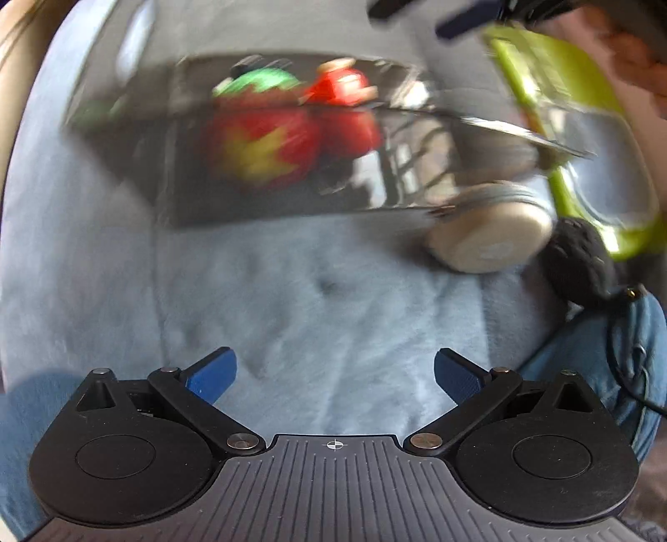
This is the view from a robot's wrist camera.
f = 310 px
Prompt: Let me know the depth of the spot at pixel <191, 142>. (Unit: cm)
Response: 20.6cm

Prompt: Let me know the depth of the spot at pixel <139, 320>. (Unit: cm)
Response: 18.4cm

Prompt: Let me know the depth of the spot at pixel <150, 285>. (Unit: cm)
Response: 18.9cm

Prompt: Let me know the depth of the spot at pixel <426, 307>. (Unit: cm)
Response: 24.0cm

Prompt: Let me know the depth of the spot at pixel <507, 58>. (Unit: cm)
Response: 28.8cm

